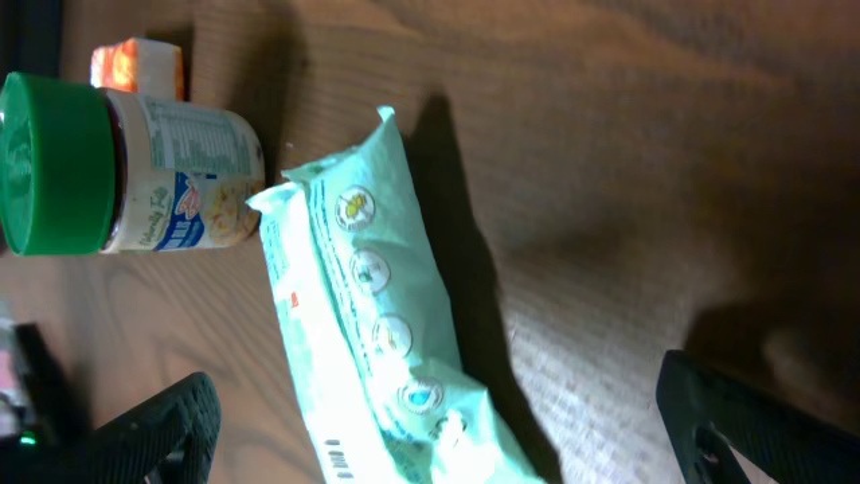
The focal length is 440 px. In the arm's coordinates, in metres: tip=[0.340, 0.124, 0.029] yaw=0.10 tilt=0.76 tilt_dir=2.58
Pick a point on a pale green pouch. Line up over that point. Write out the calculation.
Pale green pouch: at (405, 424)
Spot straight below the gripper: (510, 361)
Gap right in the image ≈ -0.020 m
Gap up in the image ≈ -0.016 m
Image right, in the arm's axes = (cos(yaw), sin(yaw)) = (cos(0.10), sin(0.10)) = (0.995, 0.100)
Image up, in the arm's axes = (-sin(yaw), cos(yaw)) = (-0.100, 0.995)
Move = gap right · image right + gap up · image up = -0.020 · (0.995, 0.100) + (-0.016) · (-0.100, 0.995) = (-0.018, -0.018) m
Target = tip + move = (0.340, 0.124) + (-0.018, -0.018) = (0.322, 0.106) m
Length of the move = √((-0.018)² + (-0.018)²) = 0.025 m
Lined up to begin with (within 0.02 m)? 0.025 ≥ 0.02, so no
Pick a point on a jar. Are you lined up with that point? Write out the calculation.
Jar: at (132, 172)
Spot straight below the gripper: (510, 361)
Gap right in the image ≈ -0.122 m
Gap up in the image ≈ 0.058 m
Image right, in the arm's axes = (cos(yaw), sin(yaw)) = (cos(0.10), sin(0.10)) = (0.995, 0.100)
Image up, in the arm's axes = (-sin(yaw), cos(yaw)) = (-0.100, 0.995)
Move = gap right · image right + gap up · image up = -0.122 · (0.995, 0.100) + 0.058 · (-0.100, 0.995) = (-0.127, 0.046) m
Target = tip + move = (0.340, 0.124) + (-0.127, 0.046) = (0.213, 0.170) m
Length of the move = √((-0.127)² + 0.046²) = 0.135 m
Lined up (within 0.02 m)? 0.135 ≥ 0.02, so no
